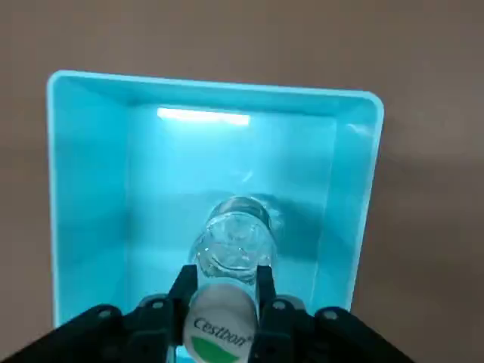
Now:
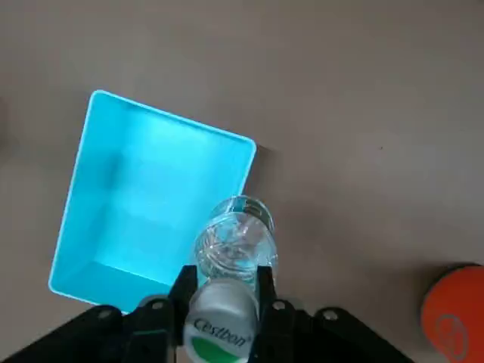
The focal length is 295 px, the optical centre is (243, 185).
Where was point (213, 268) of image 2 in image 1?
moved
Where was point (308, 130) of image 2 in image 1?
[442, 66]
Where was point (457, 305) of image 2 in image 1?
out of view
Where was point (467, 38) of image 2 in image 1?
out of view
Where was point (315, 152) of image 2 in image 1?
[463, 102]
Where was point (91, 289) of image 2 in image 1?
out of view
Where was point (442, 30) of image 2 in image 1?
out of view
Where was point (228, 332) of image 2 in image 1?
moved
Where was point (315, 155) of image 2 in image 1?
[464, 108]
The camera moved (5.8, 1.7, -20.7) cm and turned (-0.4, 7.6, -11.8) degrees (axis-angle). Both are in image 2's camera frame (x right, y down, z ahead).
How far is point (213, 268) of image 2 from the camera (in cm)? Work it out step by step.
In image 1: it moved, so can't triangulate
Estimated depth ≈ 15.9 cm
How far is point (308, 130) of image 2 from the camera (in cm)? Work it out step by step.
In image 1: (442, 66)
Lens distortion: small
Without the rotation = (442, 66) rotated by (0.4, -7.6, 11.8) degrees = (408, 109)
Parallax in x = 408 - 308 = 100 px
Pixels from centre = 408 - 243 = 165 px
Depth = (focal length · move right - pixels from centre · move ahead) / parallax = (295 · 5.8 - 165 · (-20.7)) / 100 = (1711 - (-3415.5)) / 100 = 5126.5 / 100 = 51.3 cm
